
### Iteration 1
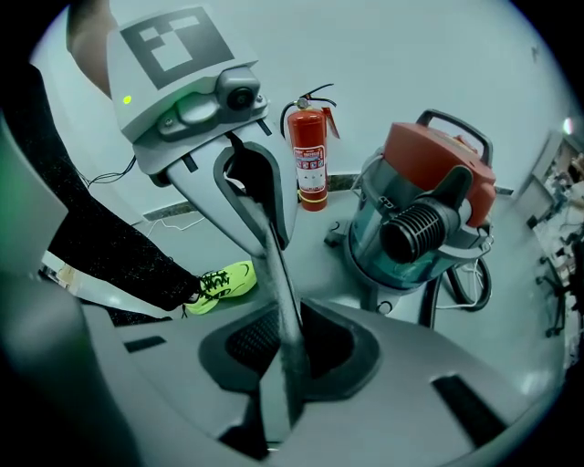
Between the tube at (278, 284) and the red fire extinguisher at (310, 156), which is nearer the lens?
tube

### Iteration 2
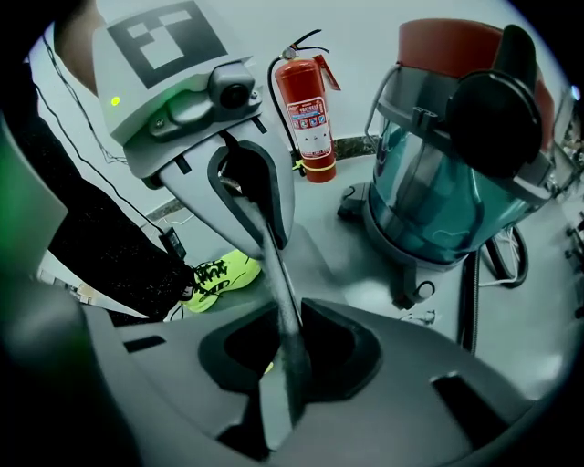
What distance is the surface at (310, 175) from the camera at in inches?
20.7
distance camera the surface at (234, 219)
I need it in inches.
3.6
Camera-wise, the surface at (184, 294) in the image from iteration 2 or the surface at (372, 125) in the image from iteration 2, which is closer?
surface at (184, 294) in the image from iteration 2
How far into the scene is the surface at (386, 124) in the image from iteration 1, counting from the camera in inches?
16.3
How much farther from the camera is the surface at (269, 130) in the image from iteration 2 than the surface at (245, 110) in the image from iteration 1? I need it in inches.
0.8
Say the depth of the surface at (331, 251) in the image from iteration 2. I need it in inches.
14.9
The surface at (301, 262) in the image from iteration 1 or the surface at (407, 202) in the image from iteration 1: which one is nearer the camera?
surface at (407, 202) in the image from iteration 1
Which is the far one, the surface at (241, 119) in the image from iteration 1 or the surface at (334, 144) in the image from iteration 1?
surface at (334, 144) in the image from iteration 1
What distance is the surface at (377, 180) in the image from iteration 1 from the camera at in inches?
8.3
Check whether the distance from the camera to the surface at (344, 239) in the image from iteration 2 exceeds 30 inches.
No
